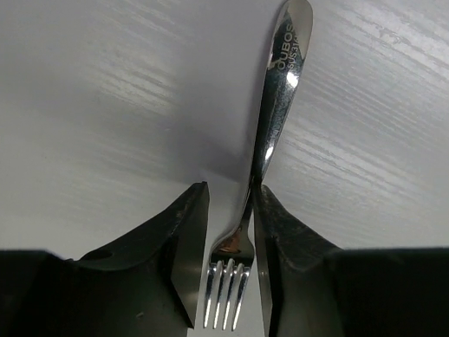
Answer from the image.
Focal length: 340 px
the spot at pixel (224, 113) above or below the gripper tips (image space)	above
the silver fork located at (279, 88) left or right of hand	right
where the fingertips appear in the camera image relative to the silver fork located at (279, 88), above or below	below
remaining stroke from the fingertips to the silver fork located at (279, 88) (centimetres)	2
